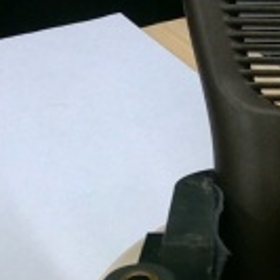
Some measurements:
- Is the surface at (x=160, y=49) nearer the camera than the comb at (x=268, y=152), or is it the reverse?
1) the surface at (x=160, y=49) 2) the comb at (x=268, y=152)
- 2)
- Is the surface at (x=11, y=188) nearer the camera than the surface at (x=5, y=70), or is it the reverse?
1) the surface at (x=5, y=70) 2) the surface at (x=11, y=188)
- 2)
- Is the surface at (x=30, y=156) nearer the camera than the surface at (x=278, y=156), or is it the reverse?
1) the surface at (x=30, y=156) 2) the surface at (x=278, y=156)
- 2)
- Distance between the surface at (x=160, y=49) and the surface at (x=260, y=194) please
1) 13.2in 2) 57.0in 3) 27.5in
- 1)
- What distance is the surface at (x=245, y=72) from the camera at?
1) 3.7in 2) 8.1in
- 1)
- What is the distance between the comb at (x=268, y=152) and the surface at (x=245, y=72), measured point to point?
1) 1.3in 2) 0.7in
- 2)
